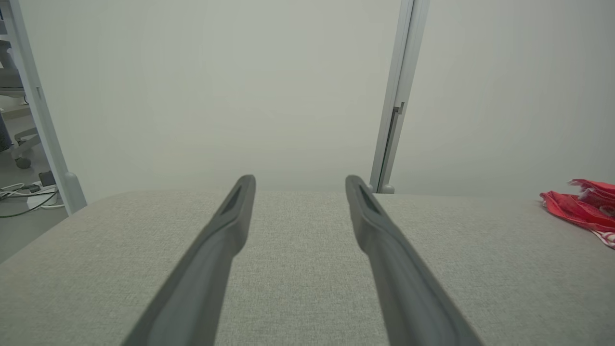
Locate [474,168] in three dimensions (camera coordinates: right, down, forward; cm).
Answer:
(54.1, -1.4, 75.1)

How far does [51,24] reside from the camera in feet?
1.829

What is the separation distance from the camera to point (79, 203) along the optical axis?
78.5 cm

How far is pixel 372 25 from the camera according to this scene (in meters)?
0.577

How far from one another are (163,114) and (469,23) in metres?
0.857

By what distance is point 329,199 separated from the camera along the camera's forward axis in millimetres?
437

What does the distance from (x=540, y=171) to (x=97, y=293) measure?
44.49 inches

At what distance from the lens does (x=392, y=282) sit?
2.48 inches

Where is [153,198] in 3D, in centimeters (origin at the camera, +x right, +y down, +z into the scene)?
(-28.2, 4.7, 42.9)

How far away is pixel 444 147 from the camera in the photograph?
720mm

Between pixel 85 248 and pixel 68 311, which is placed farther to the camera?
pixel 85 248

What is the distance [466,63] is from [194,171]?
847 mm

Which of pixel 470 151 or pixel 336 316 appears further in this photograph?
pixel 470 151

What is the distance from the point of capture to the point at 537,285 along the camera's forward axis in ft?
0.860

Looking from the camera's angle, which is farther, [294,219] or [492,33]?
[492,33]

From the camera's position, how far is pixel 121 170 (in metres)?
0.736

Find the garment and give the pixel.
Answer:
(584,209)

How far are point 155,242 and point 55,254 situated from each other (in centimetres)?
12.4
